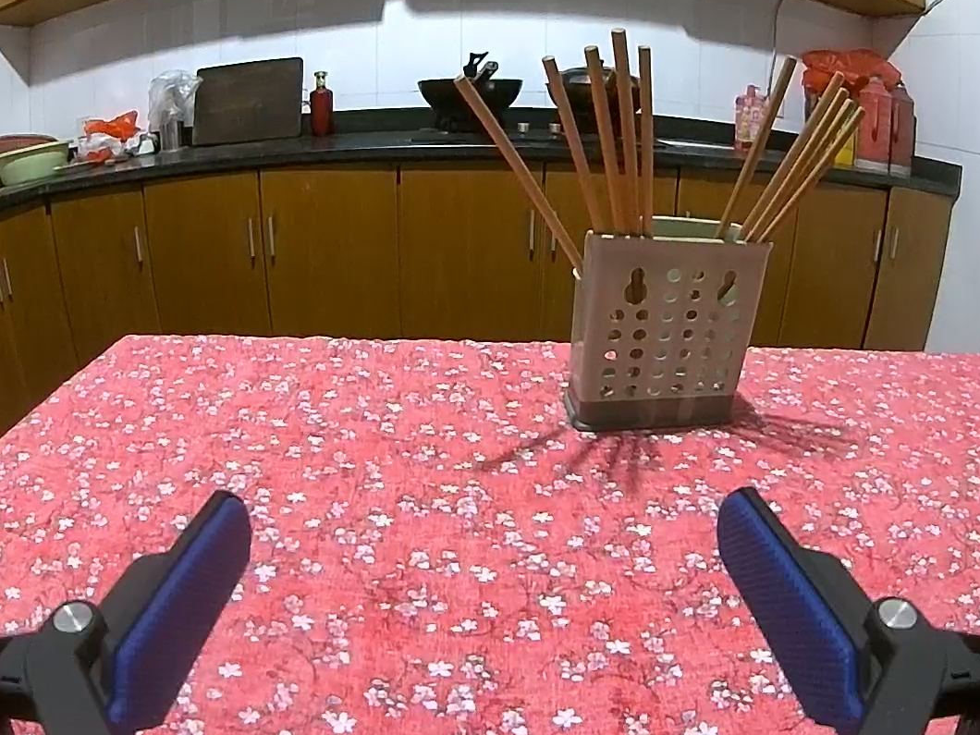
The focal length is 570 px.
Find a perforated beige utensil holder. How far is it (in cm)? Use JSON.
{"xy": [665, 306], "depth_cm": 36.9}
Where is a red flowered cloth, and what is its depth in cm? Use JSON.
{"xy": [485, 673], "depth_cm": 21.4}
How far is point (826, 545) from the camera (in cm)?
27.5
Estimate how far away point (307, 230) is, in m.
1.464
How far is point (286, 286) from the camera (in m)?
1.520
